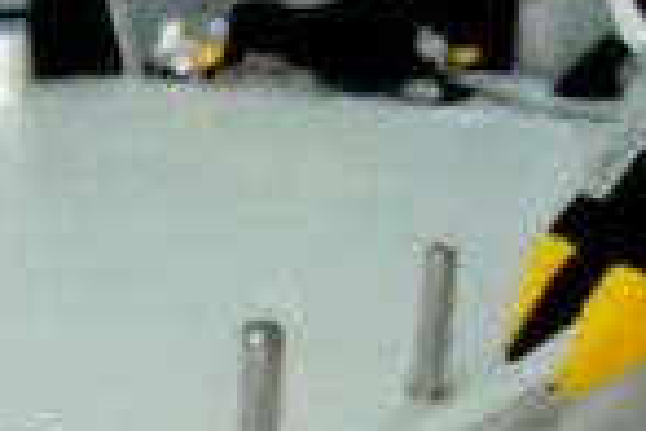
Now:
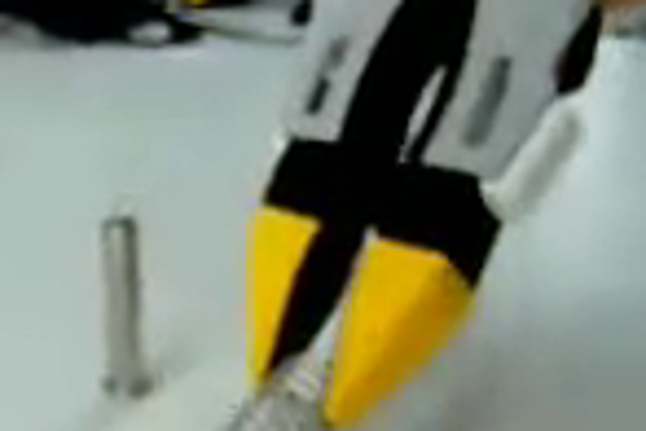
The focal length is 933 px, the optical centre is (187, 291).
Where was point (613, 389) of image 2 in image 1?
out of view
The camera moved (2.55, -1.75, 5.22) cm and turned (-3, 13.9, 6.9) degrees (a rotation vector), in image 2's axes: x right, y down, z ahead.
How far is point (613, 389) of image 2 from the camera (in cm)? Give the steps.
Match in image 1: out of view, so can't triangulate
Depth by eye ≈ 29.6 cm
